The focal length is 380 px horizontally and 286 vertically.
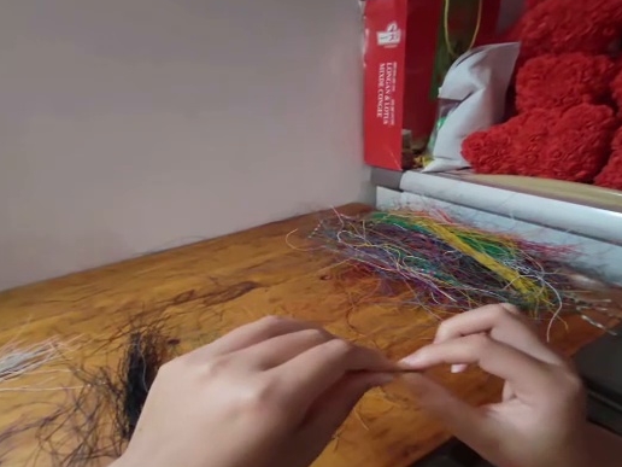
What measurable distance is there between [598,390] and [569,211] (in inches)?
18.93

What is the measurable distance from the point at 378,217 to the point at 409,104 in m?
0.343

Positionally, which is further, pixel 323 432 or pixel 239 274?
pixel 239 274

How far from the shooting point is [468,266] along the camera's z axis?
1.817ft

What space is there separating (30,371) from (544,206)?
852 millimetres

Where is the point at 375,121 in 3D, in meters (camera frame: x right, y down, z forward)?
(0.149, -0.332, 0.943)

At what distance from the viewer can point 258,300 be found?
0.609m

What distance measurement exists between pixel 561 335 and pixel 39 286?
888 mm

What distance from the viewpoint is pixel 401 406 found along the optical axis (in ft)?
1.231

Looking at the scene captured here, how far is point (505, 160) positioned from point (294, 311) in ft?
1.789

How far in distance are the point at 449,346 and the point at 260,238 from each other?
2.281 ft

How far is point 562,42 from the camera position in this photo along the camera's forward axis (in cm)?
70.5

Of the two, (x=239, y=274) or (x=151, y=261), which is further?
(x=151, y=261)

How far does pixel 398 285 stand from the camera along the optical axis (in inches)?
24.07

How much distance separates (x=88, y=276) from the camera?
0.741 meters

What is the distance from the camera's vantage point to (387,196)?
1.025 m

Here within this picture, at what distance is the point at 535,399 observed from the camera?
0.154 m

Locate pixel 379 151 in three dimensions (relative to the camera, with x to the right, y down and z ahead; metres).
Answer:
(0.167, -0.258, 0.983)

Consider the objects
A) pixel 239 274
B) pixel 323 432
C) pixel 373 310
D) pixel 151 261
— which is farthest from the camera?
pixel 151 261

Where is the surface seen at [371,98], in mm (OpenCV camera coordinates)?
(135, -390, 922)

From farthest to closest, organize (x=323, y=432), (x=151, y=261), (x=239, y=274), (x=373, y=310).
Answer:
(x=151, y=261)
(x=239, y=274)
(x=373, y=310)
(x=323, y=432)

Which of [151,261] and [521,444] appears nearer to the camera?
[521,444]

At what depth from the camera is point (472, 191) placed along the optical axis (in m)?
0.784
